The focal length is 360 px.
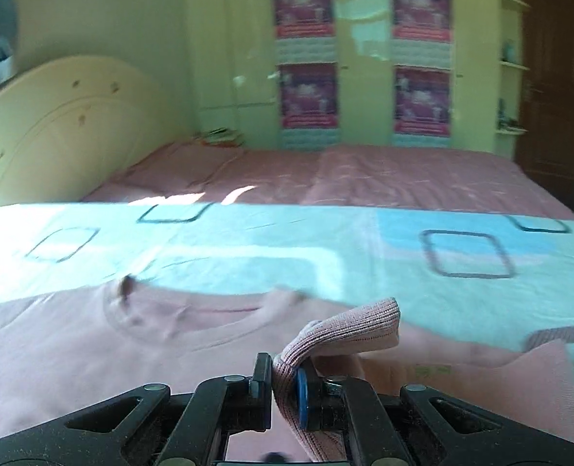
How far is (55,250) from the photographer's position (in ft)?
1.575

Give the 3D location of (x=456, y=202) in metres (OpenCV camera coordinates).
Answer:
(0.588, -0.119, 1.159)

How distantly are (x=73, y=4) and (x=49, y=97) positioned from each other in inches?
20.37

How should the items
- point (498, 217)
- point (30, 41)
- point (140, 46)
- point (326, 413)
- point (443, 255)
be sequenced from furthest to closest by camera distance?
point (140, 46)
point (30, 41)
point (498, 217)
point (443, 255)
point (326, 413)

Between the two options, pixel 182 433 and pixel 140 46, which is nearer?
pixel 182 433

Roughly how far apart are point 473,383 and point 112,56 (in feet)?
6.390

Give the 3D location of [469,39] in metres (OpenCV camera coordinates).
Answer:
(1.212, -1.345, 1.955)

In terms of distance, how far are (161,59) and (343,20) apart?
3.896 ft

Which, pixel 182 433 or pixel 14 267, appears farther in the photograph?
pixel 14 267

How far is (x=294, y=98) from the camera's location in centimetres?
240.8

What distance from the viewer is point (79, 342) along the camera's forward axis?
0.293m

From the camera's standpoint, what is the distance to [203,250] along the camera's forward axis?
44.9 centimetres

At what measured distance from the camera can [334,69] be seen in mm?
2260

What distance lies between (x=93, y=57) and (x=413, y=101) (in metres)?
1.969

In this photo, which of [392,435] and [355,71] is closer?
[392,435]

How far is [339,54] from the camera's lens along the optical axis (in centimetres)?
220.4

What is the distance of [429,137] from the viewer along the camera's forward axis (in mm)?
2369

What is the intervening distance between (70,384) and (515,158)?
3259mm

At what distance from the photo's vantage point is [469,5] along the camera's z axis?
1.821 m

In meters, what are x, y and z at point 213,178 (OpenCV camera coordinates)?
(-0.345, -0.263, 1.678)

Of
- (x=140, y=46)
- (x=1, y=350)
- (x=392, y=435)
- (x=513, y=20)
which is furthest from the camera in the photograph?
(x=513, y=20)

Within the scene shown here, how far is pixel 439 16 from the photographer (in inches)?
75.51

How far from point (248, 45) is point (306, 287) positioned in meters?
2.356
